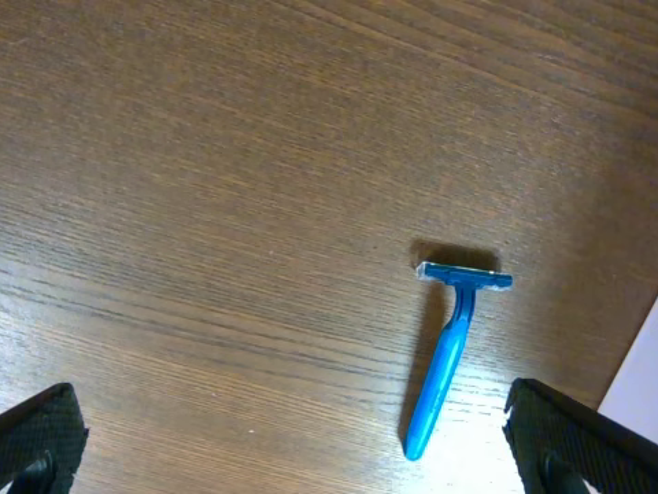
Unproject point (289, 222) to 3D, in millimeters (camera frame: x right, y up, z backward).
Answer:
(-19, 11, -208)

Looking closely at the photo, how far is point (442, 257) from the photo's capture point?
21.6cm

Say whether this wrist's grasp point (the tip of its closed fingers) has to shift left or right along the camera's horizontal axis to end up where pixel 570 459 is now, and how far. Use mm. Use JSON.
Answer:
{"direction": "right", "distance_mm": 48}

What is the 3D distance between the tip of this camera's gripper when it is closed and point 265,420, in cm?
16.2

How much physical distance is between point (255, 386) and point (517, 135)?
176mm

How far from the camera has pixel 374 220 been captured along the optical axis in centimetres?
20.9

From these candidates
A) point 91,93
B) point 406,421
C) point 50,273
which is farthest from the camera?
point 406,421

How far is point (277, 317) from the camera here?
0.223 m

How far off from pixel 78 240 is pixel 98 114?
0.061 meters

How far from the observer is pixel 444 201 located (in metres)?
0.207

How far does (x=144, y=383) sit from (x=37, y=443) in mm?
168

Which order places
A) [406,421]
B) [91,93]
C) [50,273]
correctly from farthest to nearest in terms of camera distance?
1. [406,421]
2. [50,273]
3. [91,93]

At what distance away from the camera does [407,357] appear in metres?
0.233

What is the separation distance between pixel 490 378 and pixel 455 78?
0.494 ft

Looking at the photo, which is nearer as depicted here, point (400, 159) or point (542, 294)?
point (400, 159)

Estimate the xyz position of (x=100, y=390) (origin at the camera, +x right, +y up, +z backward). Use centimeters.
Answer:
(-12.4, -7.8, -23.2)

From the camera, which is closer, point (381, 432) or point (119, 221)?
point (119, 221)

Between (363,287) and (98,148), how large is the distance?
5.47 inches

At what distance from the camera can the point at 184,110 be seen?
0.622ft

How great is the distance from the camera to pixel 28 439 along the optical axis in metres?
0.073

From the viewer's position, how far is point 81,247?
0.678 ft

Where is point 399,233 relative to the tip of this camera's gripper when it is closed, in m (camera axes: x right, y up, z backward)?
(0.040, 0.040, -0.116)

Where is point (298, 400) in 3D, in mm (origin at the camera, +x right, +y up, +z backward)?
(-17, -82, -239)

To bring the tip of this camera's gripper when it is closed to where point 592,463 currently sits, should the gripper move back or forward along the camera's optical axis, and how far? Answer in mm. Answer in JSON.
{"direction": "back", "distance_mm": 23}

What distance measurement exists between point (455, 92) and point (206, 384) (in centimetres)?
18.8

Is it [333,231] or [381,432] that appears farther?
[381,432]

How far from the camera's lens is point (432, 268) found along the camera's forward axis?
0.687 feet
